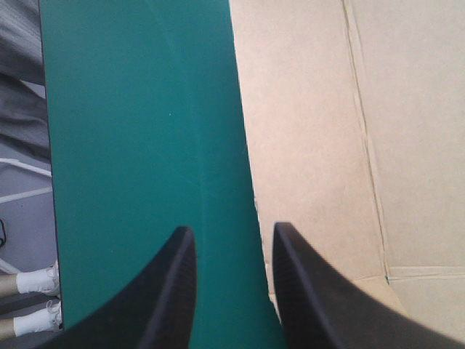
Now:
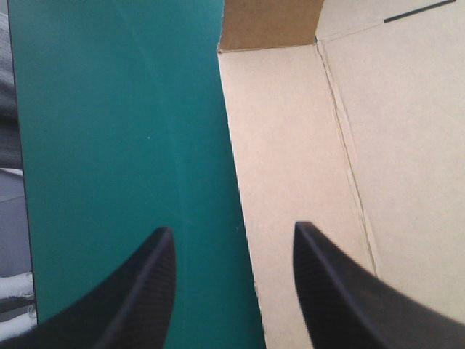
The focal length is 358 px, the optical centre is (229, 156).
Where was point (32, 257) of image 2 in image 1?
[57, 230]
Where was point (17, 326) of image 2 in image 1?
[36, 320]
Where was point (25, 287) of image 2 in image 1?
[45, 282]
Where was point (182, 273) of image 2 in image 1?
[201, 242]
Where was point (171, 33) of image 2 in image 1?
[192, 15]
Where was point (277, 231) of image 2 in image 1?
[294, 200]
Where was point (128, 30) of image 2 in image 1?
[152, 15]
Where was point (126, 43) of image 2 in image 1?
[149, 27]
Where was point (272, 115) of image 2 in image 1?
[290, 89]
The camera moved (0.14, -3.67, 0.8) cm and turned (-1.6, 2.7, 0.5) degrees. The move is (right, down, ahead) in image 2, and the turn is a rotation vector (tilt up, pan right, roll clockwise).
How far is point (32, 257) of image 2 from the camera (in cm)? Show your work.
Same point in image 1: (57, 230)
Lens distortion: small
Corrected for the turn = (57, 230) rotated by (1.6, -2.7, -0.5) degrees = (37, 223)
Parallax in y = 223 - 257 = -34 px
Pixels from centre = 223 - 156 = 67 px
Depth = (focal length × move down - pixels from centre × move ahead) / parallax = (358 × (-3.67) - 67 × 0.8) / (-34) = (-1313.86 - 53.6) / (-34) = -1367.46 / (-34) = 40.2 cm
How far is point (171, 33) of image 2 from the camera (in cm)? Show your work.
Same point in image 1: (192, 15)
Lens distortion: small
Corrected for the turn = (192, 15) rotated by (1.6, -2.7, -0.5) degrees = (173, 3)
Parallax in y = 3 - 33 = -30 px
Pixels from centre = 3 - 156 = -153 px
Depth = (focal length × move down - pixels from centre × move ahead) / parallax = (358 × (-3.67) - (-153) × 0.8) / (-30) = (-1313.86 - (-122.4)) / (-30) = -1191.46 / (-30) = 39.7 cm
